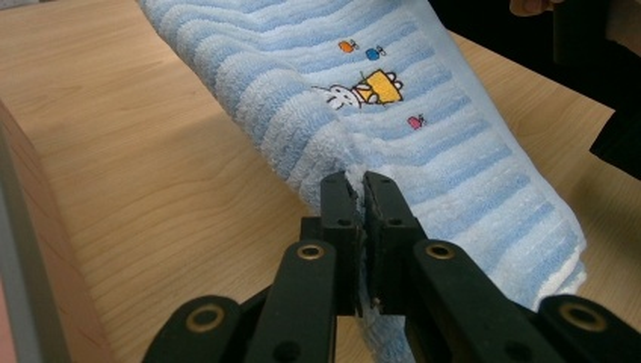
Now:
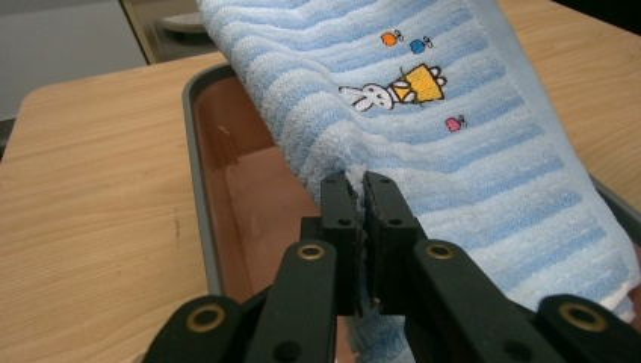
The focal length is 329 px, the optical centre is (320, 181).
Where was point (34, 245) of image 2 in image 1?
out of view
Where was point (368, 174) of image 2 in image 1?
moved
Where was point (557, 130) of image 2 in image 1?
moved
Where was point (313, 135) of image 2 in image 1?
moved
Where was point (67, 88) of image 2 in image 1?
out of view
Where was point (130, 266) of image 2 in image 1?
out of view
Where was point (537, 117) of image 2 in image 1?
moved
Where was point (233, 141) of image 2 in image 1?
out of view
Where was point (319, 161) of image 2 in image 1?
moved
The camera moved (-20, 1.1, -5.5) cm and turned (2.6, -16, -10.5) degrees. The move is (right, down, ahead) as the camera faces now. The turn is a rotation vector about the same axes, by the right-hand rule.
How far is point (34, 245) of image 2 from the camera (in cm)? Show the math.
Same point in image 1: out of view, so can't triangulate
Estimated depth ~ 24.9 cm
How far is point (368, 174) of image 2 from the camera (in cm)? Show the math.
Same point in image 1: it moved, so can't triangulate
Estimated depth ~ 11.3 cm
